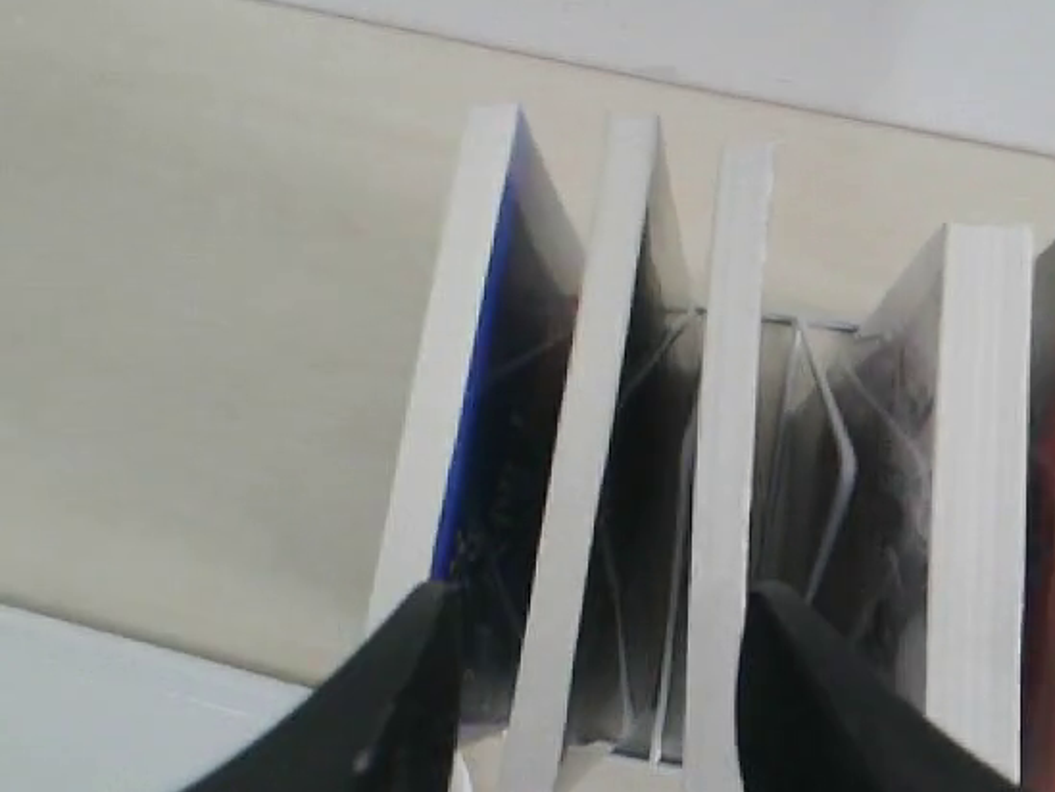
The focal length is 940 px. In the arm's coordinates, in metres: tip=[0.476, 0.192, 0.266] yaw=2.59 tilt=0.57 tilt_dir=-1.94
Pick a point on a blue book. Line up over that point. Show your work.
Blue book: pixel (477, 371)
Spot straight below the gripper: (672, 608)
Error right in the image ≈ -0.037 m
Error up in the image ≈ 0.055 m
Image right, in the arm's axes = (cos(yaw), sin(yaw)) = (cos(2.59), sin(2.59)) = (-0.852, 0.524)
Image up, in the arm's axes = (-sin(yaw), cos(yaw)) = (-0.524, -0.852)
Move = error right × image right + error up × image up = -0.037 × (-0.852, 0.524) + 0.055 × (-0.524, -0.852) = (0.003, -0.066) m
New position = tip + move = (0.476, 0.192) + (0.003, -0.066) = (0.479, 0.126) m
Distance to move = √(0.003² + (-0.066)²) = 0.066 m
Lined up before the move (within 0.02 m)? 0.066 ≥ 0.02, so no
